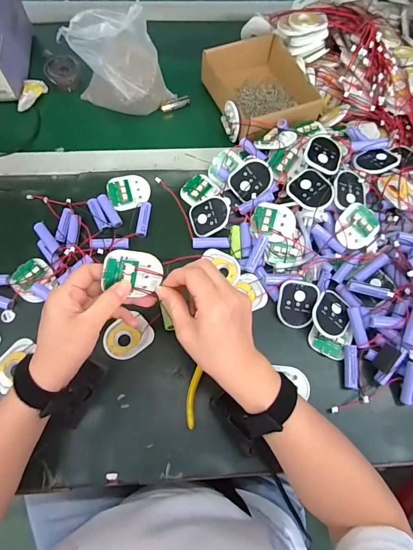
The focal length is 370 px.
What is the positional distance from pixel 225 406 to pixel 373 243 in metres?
0.282

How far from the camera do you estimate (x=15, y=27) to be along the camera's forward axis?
56.6 centimetres

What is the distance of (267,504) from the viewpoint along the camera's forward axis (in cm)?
52.7

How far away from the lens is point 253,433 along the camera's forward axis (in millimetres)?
365

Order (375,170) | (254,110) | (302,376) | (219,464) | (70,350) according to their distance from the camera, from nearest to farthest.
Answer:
(70,350)
(219,464)
(302,376)
(375,170)
(254,110)

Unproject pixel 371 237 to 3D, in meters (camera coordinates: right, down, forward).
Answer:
(0.212, -0.048, 0.469)

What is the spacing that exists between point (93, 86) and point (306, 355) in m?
0.501

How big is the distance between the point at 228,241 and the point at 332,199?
14.4cm

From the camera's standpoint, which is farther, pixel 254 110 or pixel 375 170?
pixel 254 110

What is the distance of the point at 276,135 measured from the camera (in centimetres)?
51.6

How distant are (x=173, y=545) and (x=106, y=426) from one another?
0.147m

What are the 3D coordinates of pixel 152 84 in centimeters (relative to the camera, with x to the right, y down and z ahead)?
(-7.7, -27.2, 52.2)

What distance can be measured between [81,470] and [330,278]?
36.8 cm

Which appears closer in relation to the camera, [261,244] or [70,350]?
[70,350]

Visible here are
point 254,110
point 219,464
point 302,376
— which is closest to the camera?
point 219,464

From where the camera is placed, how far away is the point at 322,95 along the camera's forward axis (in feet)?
1.829

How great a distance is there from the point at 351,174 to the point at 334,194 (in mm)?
42

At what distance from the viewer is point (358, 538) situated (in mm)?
326

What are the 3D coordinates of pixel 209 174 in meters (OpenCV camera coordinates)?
(0.004, -0.147, 0.533)

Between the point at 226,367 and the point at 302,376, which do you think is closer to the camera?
the point at 226,367

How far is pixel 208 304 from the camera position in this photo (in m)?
0.321

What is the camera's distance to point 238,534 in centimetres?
31.7

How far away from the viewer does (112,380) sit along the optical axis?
1.387 feet
